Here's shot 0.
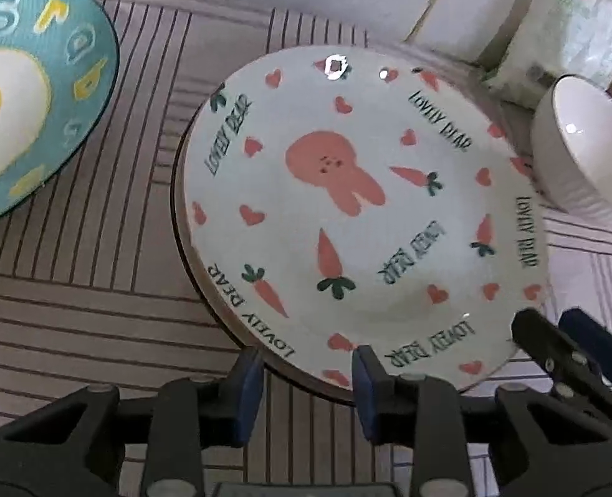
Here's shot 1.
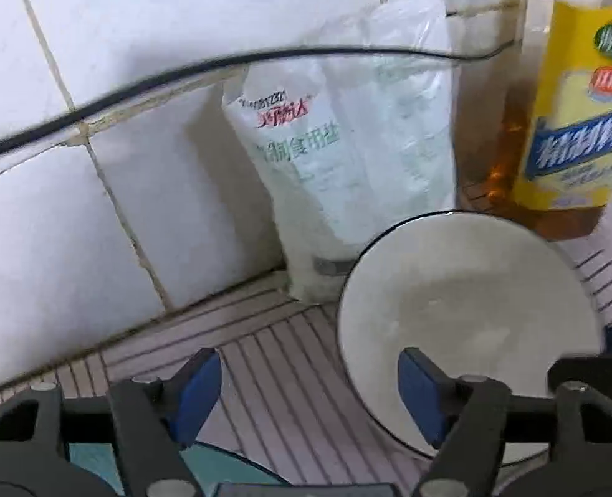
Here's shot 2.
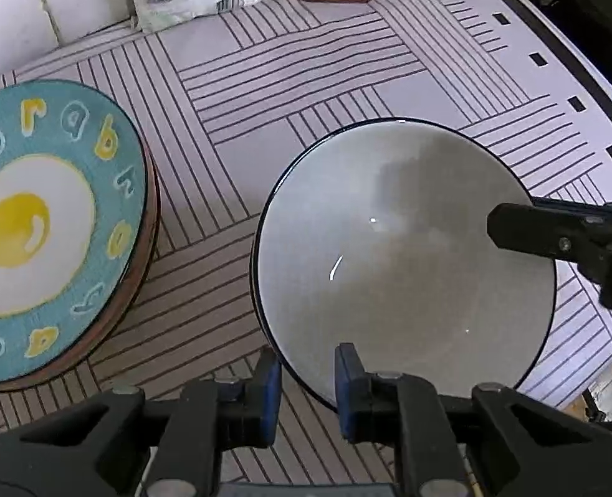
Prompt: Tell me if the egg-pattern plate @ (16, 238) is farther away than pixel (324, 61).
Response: Nope.

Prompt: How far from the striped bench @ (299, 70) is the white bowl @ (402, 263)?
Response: 206 mm.

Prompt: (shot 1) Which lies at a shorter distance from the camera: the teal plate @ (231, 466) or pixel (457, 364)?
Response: The teal plate @ (231, 466).

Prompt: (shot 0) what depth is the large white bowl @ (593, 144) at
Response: 325 mm.

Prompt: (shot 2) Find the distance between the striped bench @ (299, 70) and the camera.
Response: 346 mm.

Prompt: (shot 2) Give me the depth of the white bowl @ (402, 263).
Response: 209 mm.

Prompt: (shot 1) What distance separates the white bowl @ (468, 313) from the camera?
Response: 222 mm.

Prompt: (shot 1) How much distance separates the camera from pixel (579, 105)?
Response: 200 mm.

